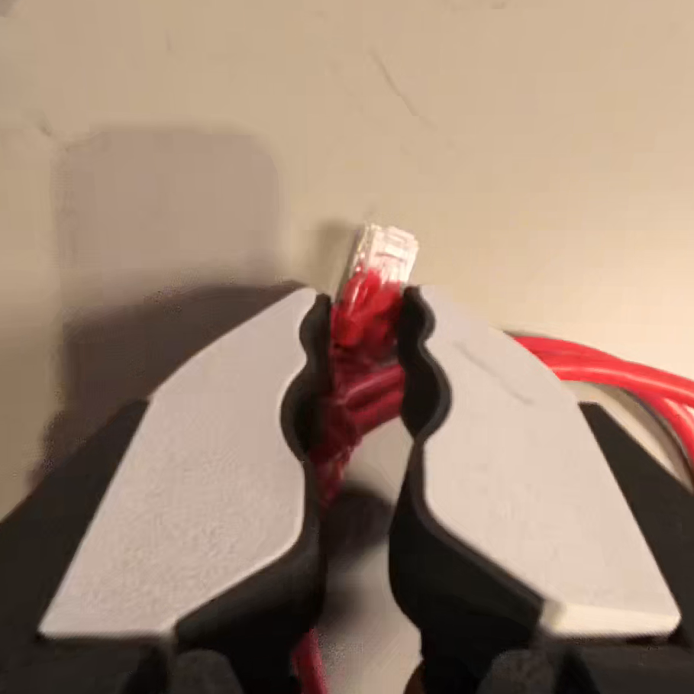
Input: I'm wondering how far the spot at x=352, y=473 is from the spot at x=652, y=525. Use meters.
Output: 0.086 m
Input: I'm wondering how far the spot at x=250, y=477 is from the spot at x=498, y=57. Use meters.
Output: 0.123 m
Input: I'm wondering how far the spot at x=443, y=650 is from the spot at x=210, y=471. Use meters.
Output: 0.038 m
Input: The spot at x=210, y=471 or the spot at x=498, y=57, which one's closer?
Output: the spot at x=210, y=471
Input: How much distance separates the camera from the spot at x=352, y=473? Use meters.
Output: 0.151 m
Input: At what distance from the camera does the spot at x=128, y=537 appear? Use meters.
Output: 0.075 m
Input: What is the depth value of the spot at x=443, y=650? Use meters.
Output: 0.077 m
